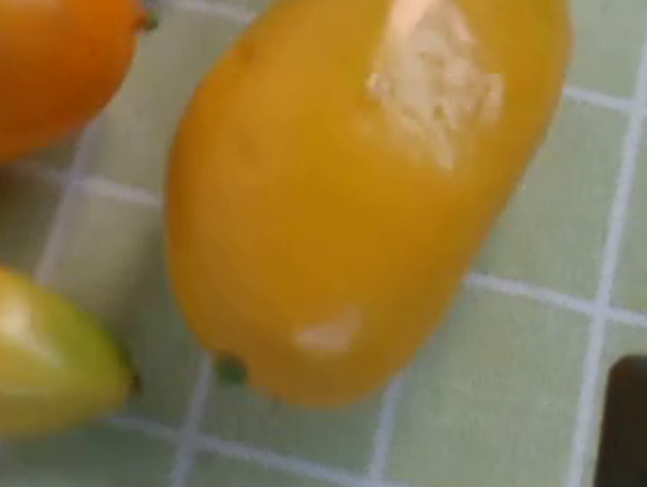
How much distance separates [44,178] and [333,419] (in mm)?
86

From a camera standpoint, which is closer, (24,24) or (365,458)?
(24,24)

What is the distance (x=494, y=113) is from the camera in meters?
0.270

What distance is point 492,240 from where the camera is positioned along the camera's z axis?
320 mm

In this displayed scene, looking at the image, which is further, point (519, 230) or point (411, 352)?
point (519, 230)

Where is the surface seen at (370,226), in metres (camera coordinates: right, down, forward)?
(0.009, -0.003, 0.258)

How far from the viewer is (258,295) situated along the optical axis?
255mm

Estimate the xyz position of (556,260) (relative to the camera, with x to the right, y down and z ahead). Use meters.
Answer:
(0.052, 0.004, 0.320)

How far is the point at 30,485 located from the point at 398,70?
11.9 cm

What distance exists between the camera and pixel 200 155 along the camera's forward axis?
10.42 inches

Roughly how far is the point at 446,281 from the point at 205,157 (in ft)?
0.170

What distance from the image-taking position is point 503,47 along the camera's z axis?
0.900 ft

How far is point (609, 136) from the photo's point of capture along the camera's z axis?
32.9 centimetres

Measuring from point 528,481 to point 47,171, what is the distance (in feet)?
0.416

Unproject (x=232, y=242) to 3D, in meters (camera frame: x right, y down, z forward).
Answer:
(-0.017, 0.000, 0.256)

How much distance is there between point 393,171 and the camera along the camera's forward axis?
26.1 cm

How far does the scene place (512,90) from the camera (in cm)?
27.3

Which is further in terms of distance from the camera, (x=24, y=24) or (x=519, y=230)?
(x=519, y=230)

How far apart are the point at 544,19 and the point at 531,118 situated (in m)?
0.022

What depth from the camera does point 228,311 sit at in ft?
0.844

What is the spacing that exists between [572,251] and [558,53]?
0.053 meters
